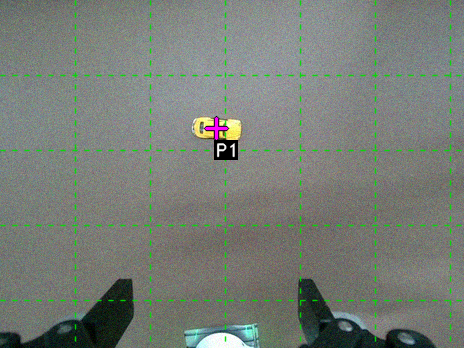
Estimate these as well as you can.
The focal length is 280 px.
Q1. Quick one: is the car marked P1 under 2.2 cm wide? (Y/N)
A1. N

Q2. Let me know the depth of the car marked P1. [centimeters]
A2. 62.3

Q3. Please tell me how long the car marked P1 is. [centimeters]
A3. 11.0

